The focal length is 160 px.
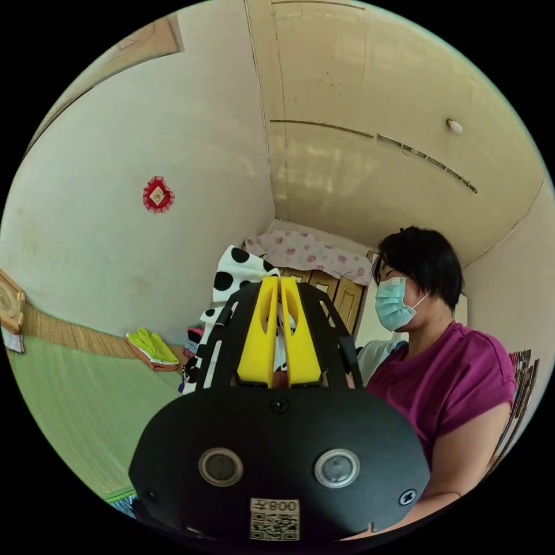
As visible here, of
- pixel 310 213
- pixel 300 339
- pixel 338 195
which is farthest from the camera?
pixel 310 213

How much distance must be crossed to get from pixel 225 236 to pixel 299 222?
4.859 ft

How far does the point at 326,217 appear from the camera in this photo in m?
2.333

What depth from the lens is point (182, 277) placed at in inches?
50.28

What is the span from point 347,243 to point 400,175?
142.3 cm

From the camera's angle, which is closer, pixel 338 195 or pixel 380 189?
pixel 380 189

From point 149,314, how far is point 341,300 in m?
1.844

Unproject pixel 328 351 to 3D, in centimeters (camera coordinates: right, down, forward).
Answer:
(2.3, 3.2, 7.0)

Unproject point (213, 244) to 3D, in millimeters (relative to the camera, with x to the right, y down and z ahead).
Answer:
(-667, -393, 1531)

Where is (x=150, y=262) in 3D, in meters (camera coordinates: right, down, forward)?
(-0.902, -0.151, 0.915)

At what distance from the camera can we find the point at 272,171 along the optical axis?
76.45 inches

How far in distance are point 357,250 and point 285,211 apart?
1355 mm

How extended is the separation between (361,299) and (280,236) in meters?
1.274

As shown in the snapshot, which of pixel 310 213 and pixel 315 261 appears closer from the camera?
pixel 315 261

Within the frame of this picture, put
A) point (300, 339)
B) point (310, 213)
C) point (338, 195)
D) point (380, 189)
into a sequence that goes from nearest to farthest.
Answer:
point (300, 339) → point (380, 189) → point (338, 195) → point (310, 213)

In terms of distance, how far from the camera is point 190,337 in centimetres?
129.4

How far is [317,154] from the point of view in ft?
4.895

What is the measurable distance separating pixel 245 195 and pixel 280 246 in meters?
0.746

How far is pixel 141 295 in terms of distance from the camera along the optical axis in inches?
35.80

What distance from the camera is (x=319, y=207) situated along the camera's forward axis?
86.78 inches

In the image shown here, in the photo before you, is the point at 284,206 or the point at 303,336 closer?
the point at 303,336

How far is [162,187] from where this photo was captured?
30.59 inches

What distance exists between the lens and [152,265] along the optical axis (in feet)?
3.070
